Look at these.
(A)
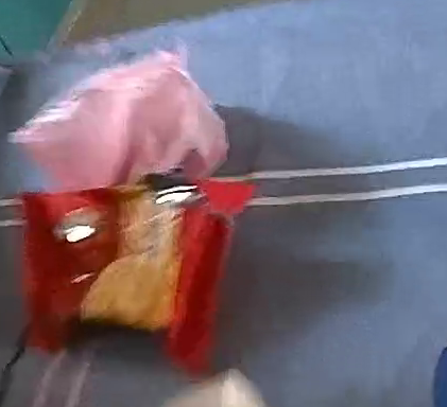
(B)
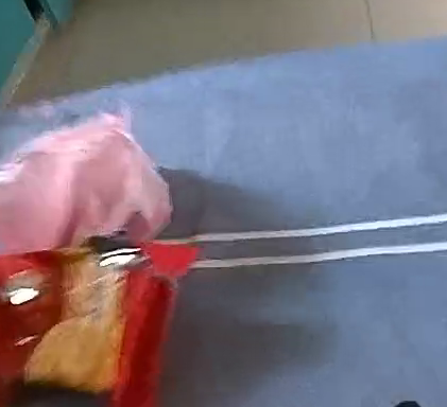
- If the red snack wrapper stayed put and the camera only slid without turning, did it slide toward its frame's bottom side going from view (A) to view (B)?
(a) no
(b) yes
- a
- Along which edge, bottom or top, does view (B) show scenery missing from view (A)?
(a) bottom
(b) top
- b
